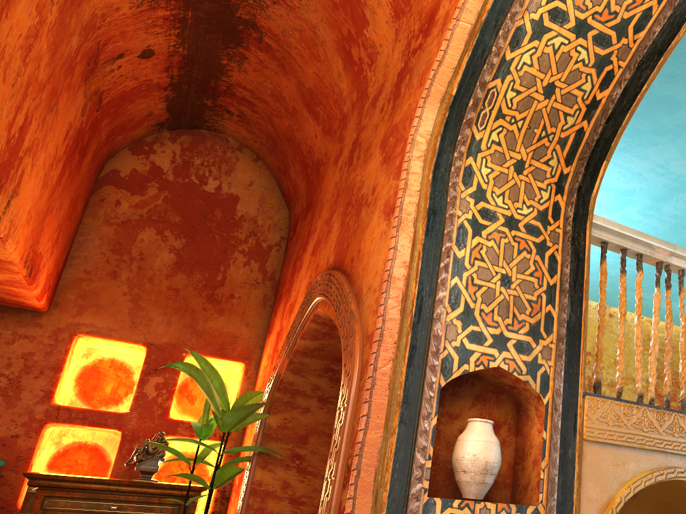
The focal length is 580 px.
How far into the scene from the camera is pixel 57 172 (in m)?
5.40

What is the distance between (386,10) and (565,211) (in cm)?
212

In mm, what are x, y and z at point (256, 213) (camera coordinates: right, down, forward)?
(-1010, -514, 7477)

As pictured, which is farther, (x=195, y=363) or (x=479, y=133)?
(x=195, y=363)

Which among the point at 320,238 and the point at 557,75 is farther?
the point at 320,238

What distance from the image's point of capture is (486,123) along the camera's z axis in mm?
3174

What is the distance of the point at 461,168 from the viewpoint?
3148 mm

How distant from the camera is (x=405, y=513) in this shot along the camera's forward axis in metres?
2.50

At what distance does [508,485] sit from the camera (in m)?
2.95

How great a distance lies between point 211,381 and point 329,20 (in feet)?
10.8

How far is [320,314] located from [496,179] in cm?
205

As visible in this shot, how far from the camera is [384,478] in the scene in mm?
2528

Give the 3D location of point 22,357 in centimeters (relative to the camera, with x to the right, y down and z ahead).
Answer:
(-296, 99, 636)

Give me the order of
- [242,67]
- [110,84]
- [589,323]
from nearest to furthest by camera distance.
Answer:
1. [110,84]
2. [242,67]
3. [589,323]

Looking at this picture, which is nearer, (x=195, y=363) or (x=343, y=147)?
(x=343, y=147)

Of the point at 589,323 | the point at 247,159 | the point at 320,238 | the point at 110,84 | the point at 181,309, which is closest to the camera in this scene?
the point at 320,238

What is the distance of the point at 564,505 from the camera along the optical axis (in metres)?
2.72

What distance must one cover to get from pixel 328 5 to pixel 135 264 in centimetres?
348

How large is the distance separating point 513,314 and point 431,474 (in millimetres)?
924

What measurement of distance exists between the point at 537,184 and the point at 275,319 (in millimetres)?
4025

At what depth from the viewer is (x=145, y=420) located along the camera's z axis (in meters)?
6.45

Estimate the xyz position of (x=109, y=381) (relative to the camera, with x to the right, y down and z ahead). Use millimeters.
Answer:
(-2526, 1421, 7212)

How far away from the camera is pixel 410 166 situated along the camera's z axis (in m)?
3.08
